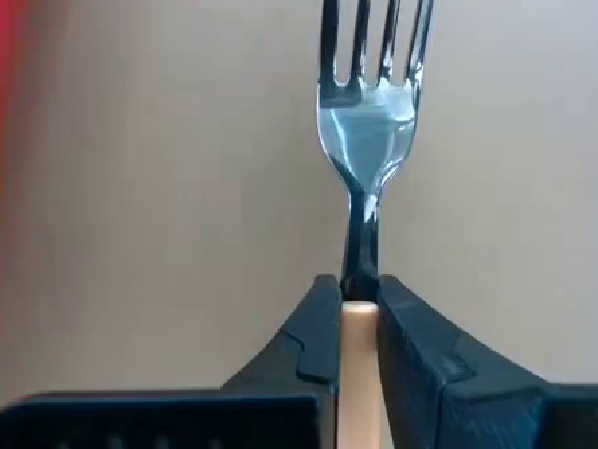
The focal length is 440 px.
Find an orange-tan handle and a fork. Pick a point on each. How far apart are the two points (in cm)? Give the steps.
Orange-tan handle: pixel (356, 339), depth ≈ 8.8 cm
Fork: pixel (367, 108), depth ≈ 10.7 cm
Offset in the image plane ≈ 5.2 cm
Depth offset = 10.7 - 8.8 = 1.9 cm
Straight-line distance = √(offset in the image plane² + depth offset²) = √(5.2² + 1.9²) = 5.5 cm
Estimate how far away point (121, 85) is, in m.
0.147
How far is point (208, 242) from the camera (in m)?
0.170
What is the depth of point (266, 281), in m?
0.181
